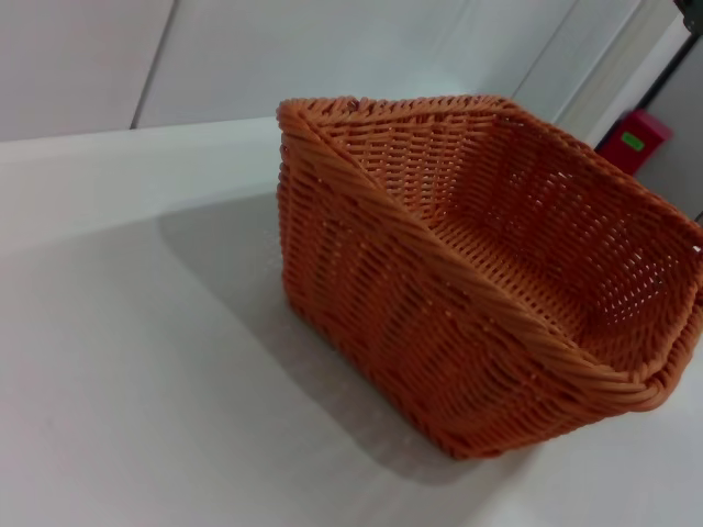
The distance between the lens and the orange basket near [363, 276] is 28 cm.
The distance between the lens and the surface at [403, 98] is 65 cm.
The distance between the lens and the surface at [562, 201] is 47 cm.
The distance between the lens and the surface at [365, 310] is 29 cm.
